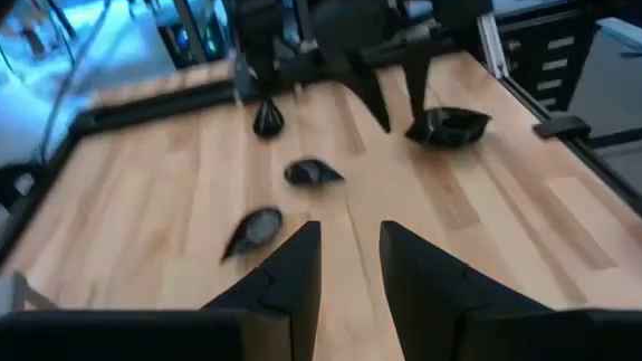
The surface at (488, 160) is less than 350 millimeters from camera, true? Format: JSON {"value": false}
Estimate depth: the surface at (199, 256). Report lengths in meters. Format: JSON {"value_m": 0.414}
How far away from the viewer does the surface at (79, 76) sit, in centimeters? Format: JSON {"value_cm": 314.1}
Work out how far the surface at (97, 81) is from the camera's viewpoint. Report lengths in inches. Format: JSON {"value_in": 117.1}
